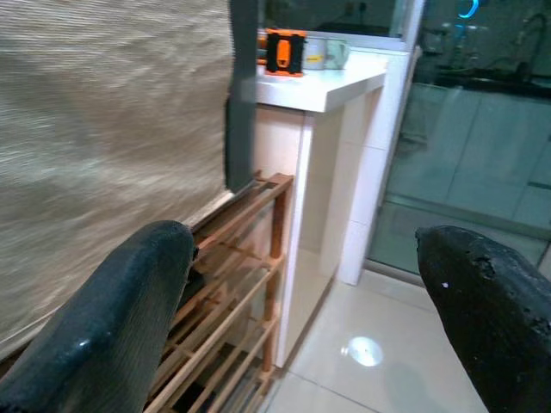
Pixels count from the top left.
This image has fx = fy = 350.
From this vantage point, how far off is pixel column 225, row 322? Give it in mm. No need to be exact. Leave out the unit. Answer: 577
Straight-line distance, pixel column 328, row 274 to pixel column 457, row 338? Give it in mm. No need to be exact. Leave out the unit. Answer: 1071
How far does the camera sit from pixel column 259, row 374? Give it in mm. No need to be exact. Leave out the unit. Answer: 888
Distance from camera to pixel column 137, row 151 minus distance to pixel column 457, row 338: what is it? Give it in mm. No need to be exact. Leave out the unit. Answer: 224
Are the camera and pixel column 294, row 184 less than 300 millimeters apart? (Y/N) Answer: N
